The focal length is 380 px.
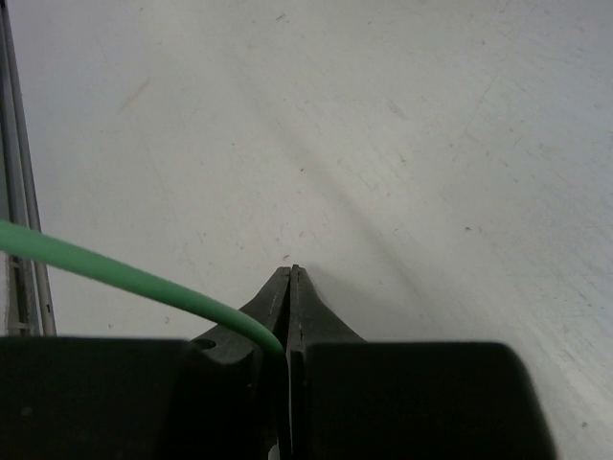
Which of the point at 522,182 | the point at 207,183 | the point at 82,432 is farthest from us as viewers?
the point at 207,183

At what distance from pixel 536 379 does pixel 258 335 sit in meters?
0.088

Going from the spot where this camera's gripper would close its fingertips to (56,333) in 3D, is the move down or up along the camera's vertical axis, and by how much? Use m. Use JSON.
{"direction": "down", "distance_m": 0.037}

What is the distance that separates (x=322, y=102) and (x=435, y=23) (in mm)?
61

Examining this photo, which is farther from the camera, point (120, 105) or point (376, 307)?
point (120, 105)

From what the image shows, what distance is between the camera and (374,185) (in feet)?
0.502

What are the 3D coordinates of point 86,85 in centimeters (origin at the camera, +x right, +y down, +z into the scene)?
(-16.6, -11.3, 28.0)

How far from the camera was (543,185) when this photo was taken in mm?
127

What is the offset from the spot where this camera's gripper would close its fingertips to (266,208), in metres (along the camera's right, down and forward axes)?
(-0.012, -0.029, 0.022)

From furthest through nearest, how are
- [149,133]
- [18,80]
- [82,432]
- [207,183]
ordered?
[18,80] → [149,133] → [207,183] → [82,432]

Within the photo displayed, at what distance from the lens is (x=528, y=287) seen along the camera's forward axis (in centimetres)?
11.9

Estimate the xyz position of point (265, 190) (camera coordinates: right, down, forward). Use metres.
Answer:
(-0.019, -0.021, 0.175)

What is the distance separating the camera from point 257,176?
0.591 ft

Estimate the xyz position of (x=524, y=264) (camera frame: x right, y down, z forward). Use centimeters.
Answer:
(7.1, 1.0, 12.1)

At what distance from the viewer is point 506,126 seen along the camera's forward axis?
0.139 meters

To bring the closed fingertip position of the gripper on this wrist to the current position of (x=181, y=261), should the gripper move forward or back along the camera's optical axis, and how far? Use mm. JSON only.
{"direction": "forward", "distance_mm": 33}

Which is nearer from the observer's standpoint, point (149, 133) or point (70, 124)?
point (149, 133)

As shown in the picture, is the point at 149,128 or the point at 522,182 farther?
the point at 149,128

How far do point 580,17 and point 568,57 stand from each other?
0.018 metres

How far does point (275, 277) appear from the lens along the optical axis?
0.132 m

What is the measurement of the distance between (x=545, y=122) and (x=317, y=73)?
0.105m

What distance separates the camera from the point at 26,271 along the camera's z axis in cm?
24.2

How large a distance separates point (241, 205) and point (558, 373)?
0.137m

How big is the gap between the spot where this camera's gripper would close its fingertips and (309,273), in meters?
0.008

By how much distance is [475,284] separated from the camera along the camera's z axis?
0.125 meters

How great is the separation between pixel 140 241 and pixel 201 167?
0.168ft

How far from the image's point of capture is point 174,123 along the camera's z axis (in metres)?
0.220
